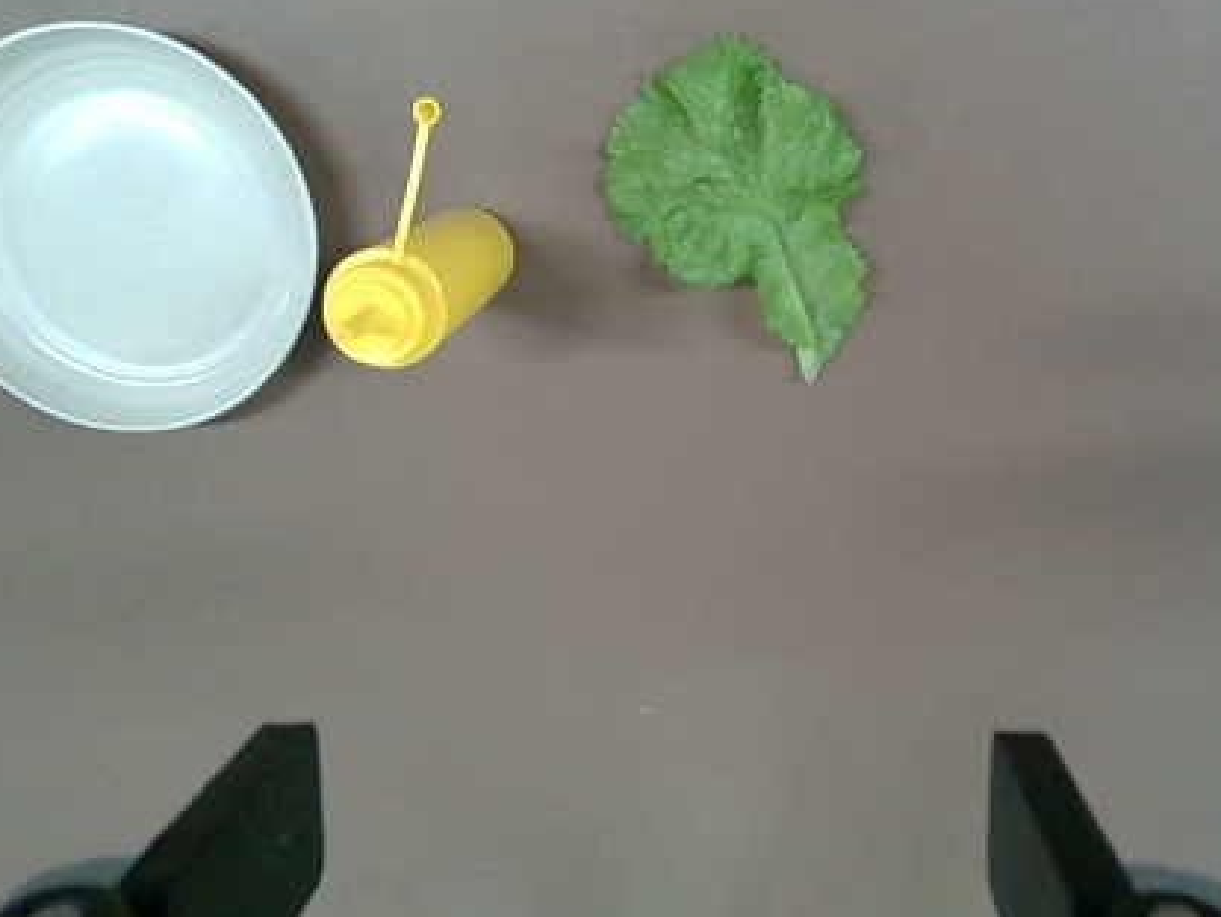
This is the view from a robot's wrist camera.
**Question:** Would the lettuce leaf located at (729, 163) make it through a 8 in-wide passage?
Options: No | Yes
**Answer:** Yes

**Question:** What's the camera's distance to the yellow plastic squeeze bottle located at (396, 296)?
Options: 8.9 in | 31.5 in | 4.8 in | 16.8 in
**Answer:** 16.8 in

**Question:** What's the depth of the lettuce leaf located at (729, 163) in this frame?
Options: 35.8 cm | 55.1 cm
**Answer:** 55.1 cm

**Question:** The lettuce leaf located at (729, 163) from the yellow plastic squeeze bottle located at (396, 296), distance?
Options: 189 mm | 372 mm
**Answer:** 189 mm

